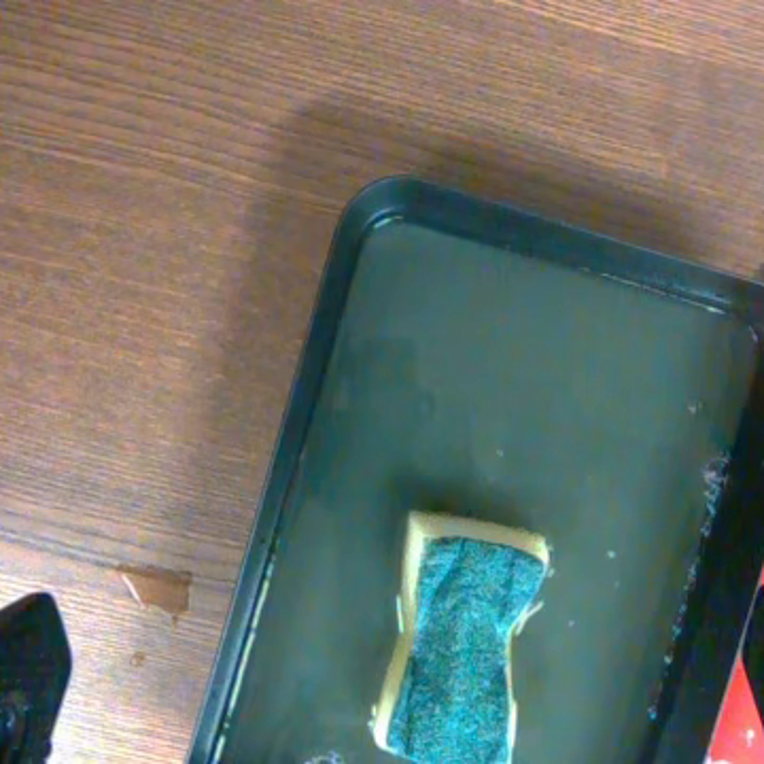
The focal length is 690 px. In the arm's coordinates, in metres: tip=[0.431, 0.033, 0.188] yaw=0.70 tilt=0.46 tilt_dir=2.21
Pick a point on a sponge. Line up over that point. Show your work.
Sponge: pixel (444, 714)
Going straight down, the gripper lands at: (393, 464)
Offset right in the image ≈ 0.021 m
Offset up in the image ≈ -0.093 m
Image right, in the arm's axes = (cos(yaw), sin(yaw)) = (cos(0.70), sin(0.70)) = (0.765, 0.644)
Image up, in the arm's axes = (-sin(yaw), cos(yaw)) = (-0.644, 0.765)
Move = offset right × image right + offset up × image up = 0.021 × (0.765, 0.644) + (-0.093) × (-0.644, 0.765) = (0.076, -0.058) m
New position = tip + move = (0.431, 0.033) + (0.076, -0.058) = (0.507, -0.025) m
Length of the move = √(0.076² + (-0.058)²) = 0.096 m
Lined up already (within 0.02 m)? 0.096 ≥ 0.02, so no
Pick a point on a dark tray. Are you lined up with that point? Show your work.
Dark tray: pixel (728, 336)
Going straight down, the gripper lands at: (393, 464)
Offset right in the image ≈ 0.142 m
Offset up in the image ≈ 0.055 m
Image right, in the arm's axes = (cos(yaw), sin(yaw)) = (cos(0.70), sin(0.70)) = (0.765, 0.644)
Image up, in the arm's axes = (-sin(yaw), cos(yaw)) = (-0.644, 0.765)
Move = offset right × image right + offset up × image up = 0.142 × (0.765, 0.644) + 0.055 × (-0.644, 0.765) = (0.073, 0.134) m
New position = tip + move = (0.431, 0.033) + (0.073, 0.134) = (0.504, 0.167) m
Length of the move = √(0.073² + 0.134²) = 0.153 m
Lined up (within 0.02 m)? 0.153 ≥ 0.02, so no
